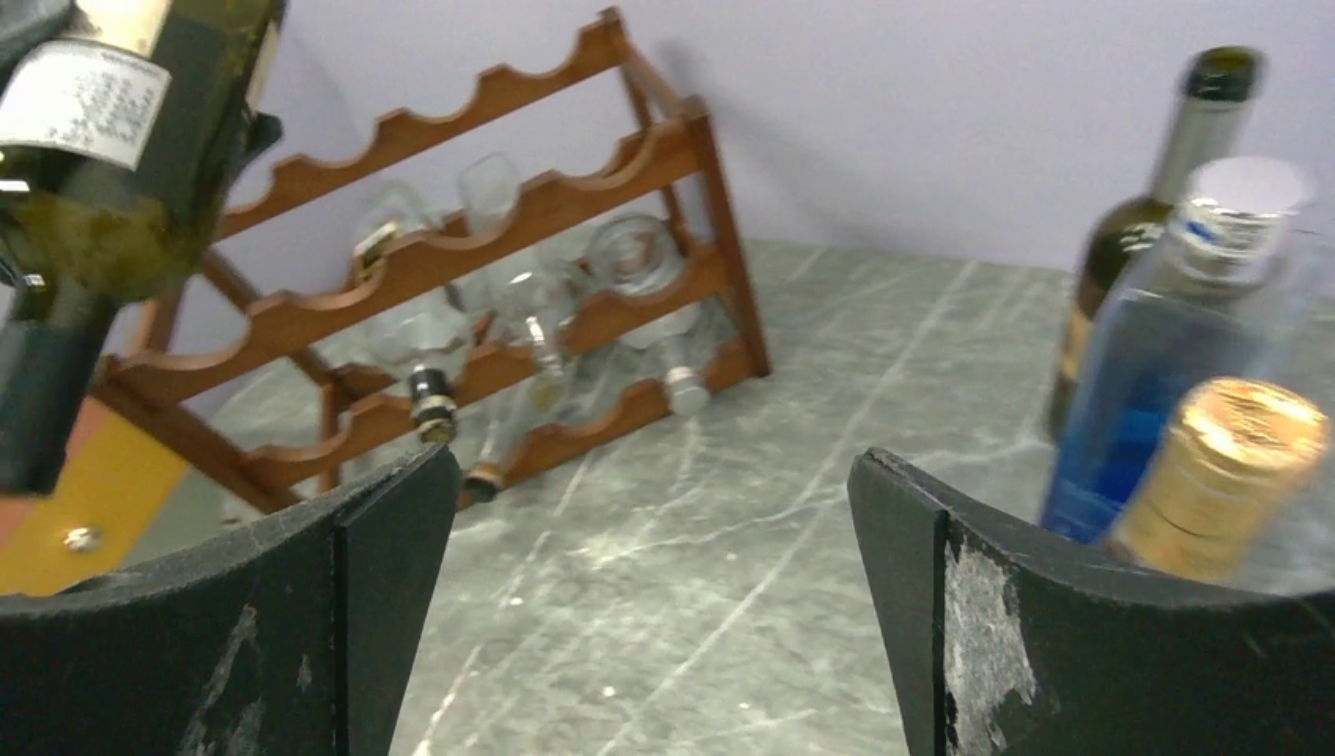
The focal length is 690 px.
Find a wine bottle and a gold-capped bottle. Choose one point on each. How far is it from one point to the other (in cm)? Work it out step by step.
Wine bottle: at (1220, 79), depth ≈ 29.6 cm
Gold-capped bottle: at (1239, 455), depth ≈ 16.2 cm
Gap across the image ≈ 18.1 cm
Depth gap = 29.6 - 16.2 = 13.4 cm
Total distance = √(gap across the image² + depth gap²) = √(18.1² + 13.4²) = 22.5 cm
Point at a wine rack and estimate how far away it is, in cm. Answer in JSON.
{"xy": [150, 378], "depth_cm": 43.3}
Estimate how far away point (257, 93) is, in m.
0.30
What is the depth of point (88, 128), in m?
0.24
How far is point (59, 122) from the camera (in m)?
0.24
